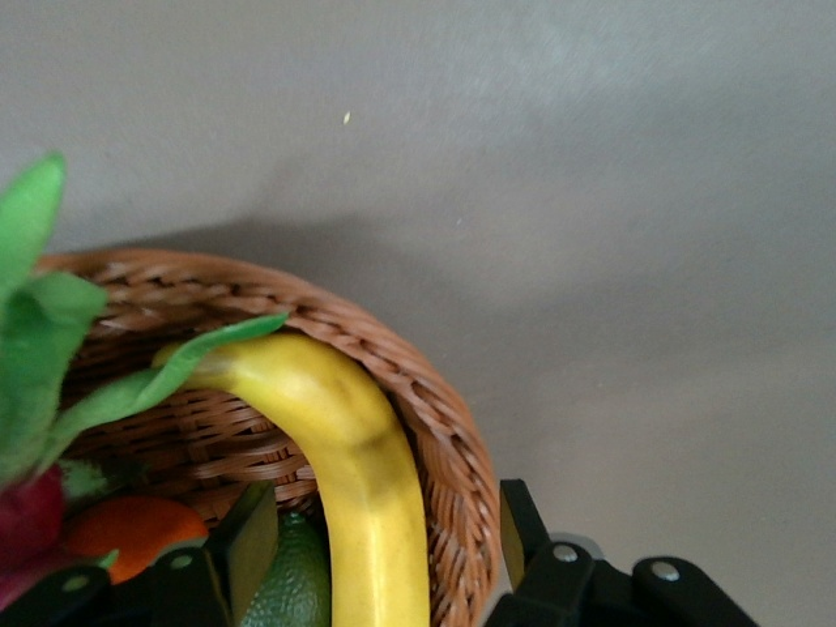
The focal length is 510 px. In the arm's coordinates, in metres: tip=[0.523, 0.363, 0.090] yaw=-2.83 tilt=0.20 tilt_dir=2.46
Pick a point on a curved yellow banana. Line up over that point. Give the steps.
Curved yellow banana: pixel (359, 481)
Going straight down, the gripper lands at: (382, 440)
Error right in the image ≈ -0.010 m
Error up in the image ≈ -0.016 m
Image right, in the arm's axes = (cos(yaw), sin(yaw)) = (cos(-2.83), sin(-2.83)) = (-0.952, -0.307)
Image up, in the arm's axes = (-sin(yaw), cos(yaw)) = (0.307, -0.952)
Move = error right * image right + error up * image up = -0.010 * (-0.952, -0.307) + (-0.016) * (0.307, -0.952) = (0.005, 0.018) m
Goal = tip + move = (0.523, 0.363) + (0.005, 0.018) = (0.528, 0.381) m
Distance to move = sqrt(0.005^2 + 0.018^2) = 0.019 m
Lined up before moving (within 0.02 m)? 0.019 < 0.02, so yes
